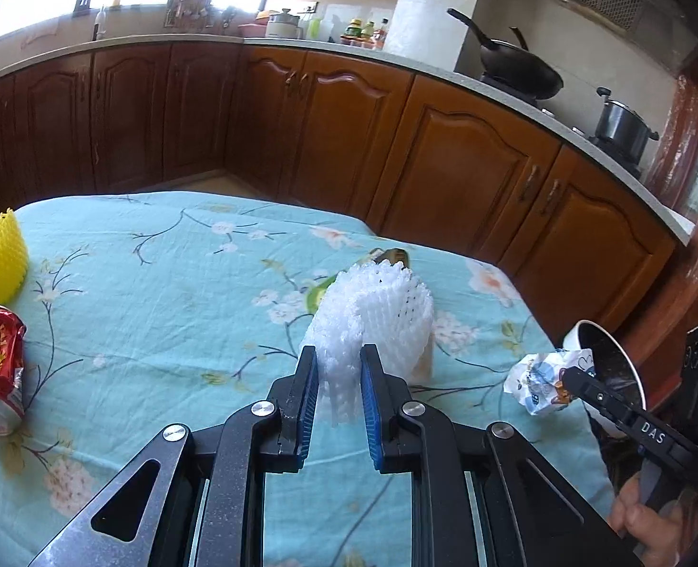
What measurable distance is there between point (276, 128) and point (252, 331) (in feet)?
3.669

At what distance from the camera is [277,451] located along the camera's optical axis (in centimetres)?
6.3

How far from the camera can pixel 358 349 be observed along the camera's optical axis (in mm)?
121

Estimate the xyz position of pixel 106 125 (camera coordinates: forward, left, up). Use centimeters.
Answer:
(75.0, 97.4, 64.3)

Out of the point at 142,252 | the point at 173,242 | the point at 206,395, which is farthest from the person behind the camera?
the point at 173,242

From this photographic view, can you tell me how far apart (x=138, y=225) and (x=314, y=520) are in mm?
347

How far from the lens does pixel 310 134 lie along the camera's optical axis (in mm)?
1000

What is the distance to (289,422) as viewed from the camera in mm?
72

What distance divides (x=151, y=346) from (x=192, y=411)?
6.6cm

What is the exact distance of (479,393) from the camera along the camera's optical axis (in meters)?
0.242

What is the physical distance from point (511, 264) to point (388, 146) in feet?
1.707

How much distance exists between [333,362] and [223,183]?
150.7cm

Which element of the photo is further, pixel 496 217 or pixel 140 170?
pixel 140 170

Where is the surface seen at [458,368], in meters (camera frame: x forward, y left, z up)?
(0.260, -0.105, -0.081)

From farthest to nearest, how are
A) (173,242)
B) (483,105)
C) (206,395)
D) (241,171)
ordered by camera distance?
1. (241,171)
2. (483,105)
3. (173,242)
4. (206,395)

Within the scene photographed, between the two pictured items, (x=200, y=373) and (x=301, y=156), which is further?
(x=301, y=156)

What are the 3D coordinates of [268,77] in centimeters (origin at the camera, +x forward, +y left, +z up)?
(98.9, 33.0, 87.0)

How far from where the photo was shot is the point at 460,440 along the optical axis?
67mm

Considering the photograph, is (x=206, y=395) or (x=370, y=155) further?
(x=370, y=155)

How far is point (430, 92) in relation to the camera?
2.267 feet

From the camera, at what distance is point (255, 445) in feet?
0.203

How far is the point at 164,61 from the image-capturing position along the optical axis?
2.529 ft

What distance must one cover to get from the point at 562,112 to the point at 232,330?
55.39 inches
